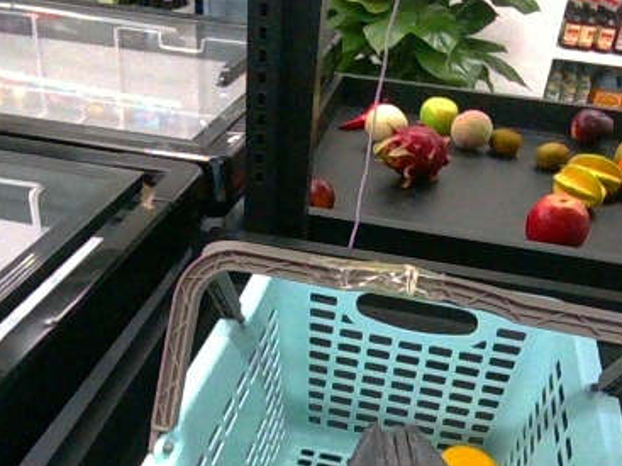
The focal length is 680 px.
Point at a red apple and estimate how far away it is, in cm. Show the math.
Pixel: (560, 221)
Edge pixels: (528, 215), (588, 223)
Apparent size = sqrt((588 - 528)^2 + (223 - 215)^2) = 61 px
Physical size: about 9.3 cm
Distance = focal length * physical size / apparent size = 680 * 9.3 / 61 = 103.7 cm
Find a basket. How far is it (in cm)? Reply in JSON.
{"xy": [258, 427], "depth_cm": 57.9}
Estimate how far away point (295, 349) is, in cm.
64.5
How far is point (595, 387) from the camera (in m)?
0.478
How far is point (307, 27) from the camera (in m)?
0.778
